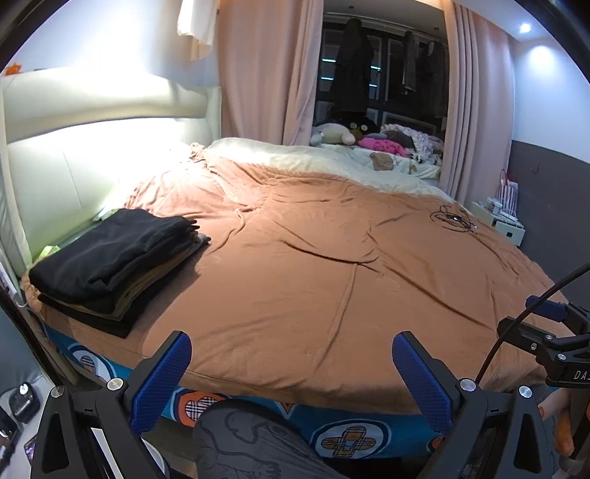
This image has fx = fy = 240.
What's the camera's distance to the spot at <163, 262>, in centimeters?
The spot at <163, 262> sits about 37 centimeters away.
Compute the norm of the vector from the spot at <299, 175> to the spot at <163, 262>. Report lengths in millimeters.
Looks like 896 millimeters.
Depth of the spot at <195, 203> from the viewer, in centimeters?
I'd estimate 75 centimeters.
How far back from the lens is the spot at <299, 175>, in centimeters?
I'd say 115 centimeters.
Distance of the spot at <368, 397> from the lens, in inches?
That's 10 inches.
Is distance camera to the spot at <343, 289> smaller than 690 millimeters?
Yes
